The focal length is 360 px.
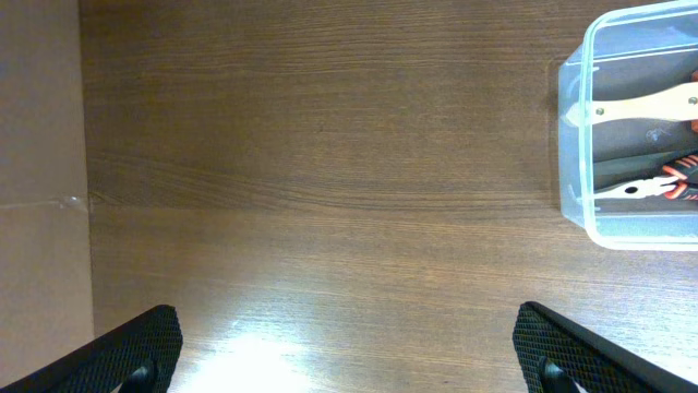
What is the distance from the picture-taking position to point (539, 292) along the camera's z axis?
0.388 metres

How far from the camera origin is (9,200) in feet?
1.429

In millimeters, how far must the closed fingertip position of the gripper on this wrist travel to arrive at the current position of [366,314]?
359

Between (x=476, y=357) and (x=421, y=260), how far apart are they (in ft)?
0.422

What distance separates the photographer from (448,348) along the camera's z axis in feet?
1.365

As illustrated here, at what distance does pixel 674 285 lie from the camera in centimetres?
35.7

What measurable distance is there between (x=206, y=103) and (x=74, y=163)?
229 millimetres

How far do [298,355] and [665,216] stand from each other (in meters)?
0.444

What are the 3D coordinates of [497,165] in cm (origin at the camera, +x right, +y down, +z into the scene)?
(16.1, -3.6, 38.9)

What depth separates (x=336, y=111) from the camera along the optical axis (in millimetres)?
428

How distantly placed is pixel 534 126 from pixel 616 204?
0.116 meters

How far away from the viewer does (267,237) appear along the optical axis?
1.514 ft

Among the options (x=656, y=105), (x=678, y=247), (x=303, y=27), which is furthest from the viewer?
(x=303, y=27)

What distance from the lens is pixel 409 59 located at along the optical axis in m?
0.403

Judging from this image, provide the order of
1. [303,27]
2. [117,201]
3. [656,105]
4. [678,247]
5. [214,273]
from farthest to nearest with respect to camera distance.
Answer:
[117,201] → [214,273] → [303,27] → [656,105] → [678,247]

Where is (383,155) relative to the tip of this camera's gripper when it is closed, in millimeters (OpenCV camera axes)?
(39, -84, 323)

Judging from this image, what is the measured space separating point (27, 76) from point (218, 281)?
359mm

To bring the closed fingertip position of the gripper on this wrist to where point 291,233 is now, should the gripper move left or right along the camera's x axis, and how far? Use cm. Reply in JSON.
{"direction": "left", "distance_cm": 7.5}

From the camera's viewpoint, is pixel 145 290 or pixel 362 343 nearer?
pixel 362 343

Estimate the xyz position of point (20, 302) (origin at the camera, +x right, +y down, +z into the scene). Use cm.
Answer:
(-42.7, 13.4, 45.2)

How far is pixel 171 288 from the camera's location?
0.504 m

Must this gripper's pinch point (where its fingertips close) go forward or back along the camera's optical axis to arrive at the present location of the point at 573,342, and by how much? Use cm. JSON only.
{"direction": "back", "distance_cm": 2.3}

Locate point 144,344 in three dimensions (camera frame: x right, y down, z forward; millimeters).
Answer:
(-47, 33, 79)

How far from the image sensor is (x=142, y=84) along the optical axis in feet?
1.614

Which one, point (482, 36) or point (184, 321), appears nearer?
point (482, 36)

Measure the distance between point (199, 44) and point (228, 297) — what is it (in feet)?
1.121
